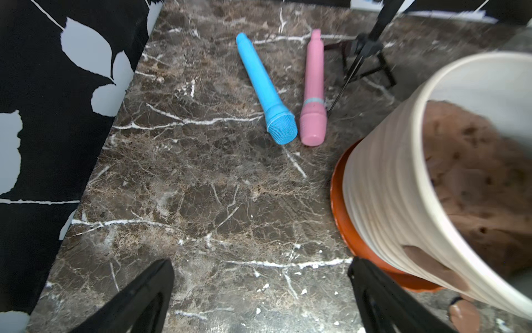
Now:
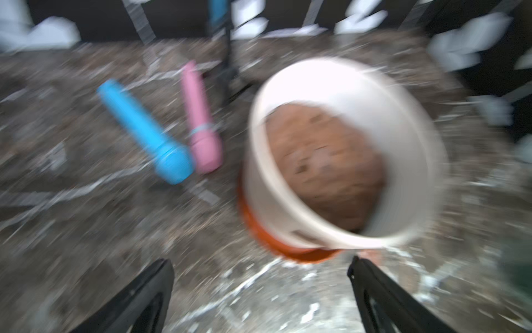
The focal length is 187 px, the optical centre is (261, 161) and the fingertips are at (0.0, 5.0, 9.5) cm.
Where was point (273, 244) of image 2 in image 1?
[350, 242]
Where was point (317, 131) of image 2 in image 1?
[470, 146]
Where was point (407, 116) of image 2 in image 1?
out of view
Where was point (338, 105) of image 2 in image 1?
[512, 124]
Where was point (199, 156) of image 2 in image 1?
[307, 127]
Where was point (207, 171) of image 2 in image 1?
[310, 144]
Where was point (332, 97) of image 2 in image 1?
[509, 113]
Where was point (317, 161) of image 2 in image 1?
[455, 182]
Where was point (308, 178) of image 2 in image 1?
[445, 196]
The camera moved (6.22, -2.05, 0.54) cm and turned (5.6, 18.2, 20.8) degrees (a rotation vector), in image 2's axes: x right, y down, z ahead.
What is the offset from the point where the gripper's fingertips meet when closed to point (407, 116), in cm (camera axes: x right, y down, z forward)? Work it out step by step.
In image 1: out of view, so can't triangulate
Depth ≈ 22.1 cm
Right of the camera ≈ 17.4 cm
Down from the camera ≈ -4.9 cm
From the fingertips = (right, down, depth) − fingertips = (17.4, -4.9, 22.1) − (0.0, 5.0, 9.5) = (17.4, -9.9, 12.6) cm
Would the fingertips close on that exact spot? no
